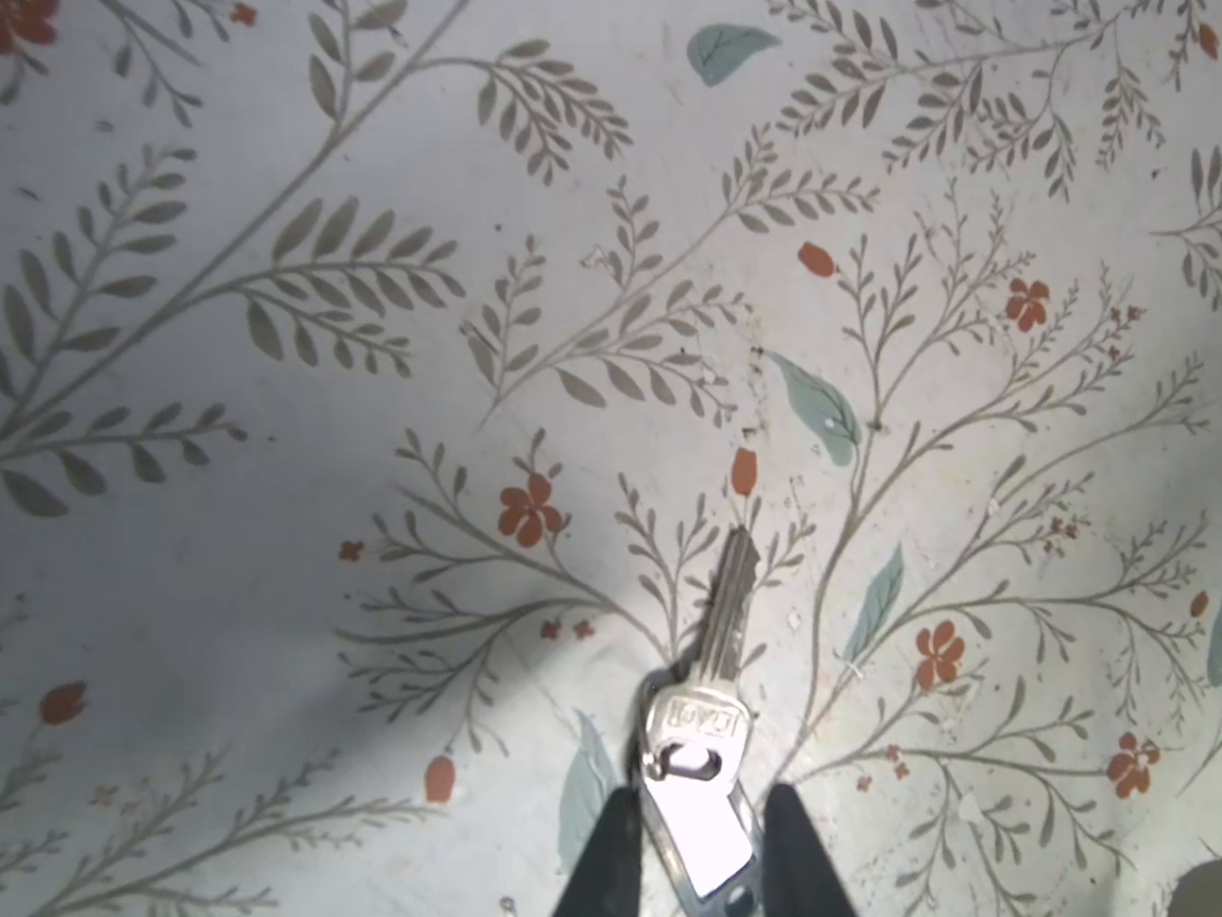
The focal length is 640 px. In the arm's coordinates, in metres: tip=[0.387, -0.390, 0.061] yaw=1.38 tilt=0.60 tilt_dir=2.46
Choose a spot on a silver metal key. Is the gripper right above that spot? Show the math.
Silver metal key: at (718, 648)
Spot straight below the gripper: (629, 727)
Error right in the picture ≈ 0.020 m
Error up in the picture ≈ 0.015 m
Picture right, in the arm's axes = (cos(yaw), sin(yaw)) = (cos(1.38), sin(1.38)) = (0.190, 0.982)
Picture up, in the arm's axes = (-sin(yaw), cos(yaw)) = (-0.982, 0.190)
Move = error right × picture right + error up × picture up = 0.020 × (0.190, 0.982) + 0.015 × (-0.982, 0.190) = (-0.011, 0.022) m
New position = tip + move = (0.387, -0.390) + (-0.011, 0.022) = (0.376, -0.368) m
Length of the move = √((-0.011)² + 0.022²) = 0.025 m
Lined up (within 0.02 m)? 0.025 ≥ 0.02, so no
